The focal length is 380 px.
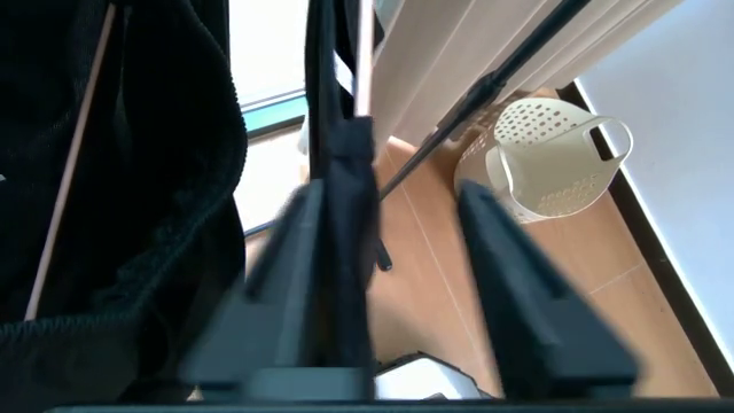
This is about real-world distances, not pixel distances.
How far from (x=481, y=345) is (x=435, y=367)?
38.1 centimetres

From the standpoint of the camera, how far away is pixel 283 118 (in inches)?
50.58

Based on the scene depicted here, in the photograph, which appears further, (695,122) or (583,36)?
(695,122)

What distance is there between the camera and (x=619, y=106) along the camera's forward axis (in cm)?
143.1

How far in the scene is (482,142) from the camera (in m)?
1.161

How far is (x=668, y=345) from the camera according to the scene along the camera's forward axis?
1392mm

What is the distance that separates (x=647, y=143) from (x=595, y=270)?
0.506 m

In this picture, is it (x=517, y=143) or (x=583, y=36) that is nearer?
(x=583, y=36)

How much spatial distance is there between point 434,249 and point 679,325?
1014 mm

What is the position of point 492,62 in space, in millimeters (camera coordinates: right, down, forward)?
(322, -362, 930)

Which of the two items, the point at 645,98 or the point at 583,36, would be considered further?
the point at 645,98

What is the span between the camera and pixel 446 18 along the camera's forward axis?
63.5cm

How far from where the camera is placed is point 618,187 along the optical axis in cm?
150.9

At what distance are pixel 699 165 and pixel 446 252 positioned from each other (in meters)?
0.882

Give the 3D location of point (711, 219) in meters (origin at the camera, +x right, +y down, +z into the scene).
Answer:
(1.167, 0.041, 1.244)

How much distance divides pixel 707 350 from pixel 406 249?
3.842 ft

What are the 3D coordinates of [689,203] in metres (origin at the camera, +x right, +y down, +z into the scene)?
(1.137, -0.014, 1.292)

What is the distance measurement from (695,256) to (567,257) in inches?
16.29

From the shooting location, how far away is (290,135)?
1337 millimetres

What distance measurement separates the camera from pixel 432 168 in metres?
1.434

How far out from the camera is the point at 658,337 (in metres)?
1.396
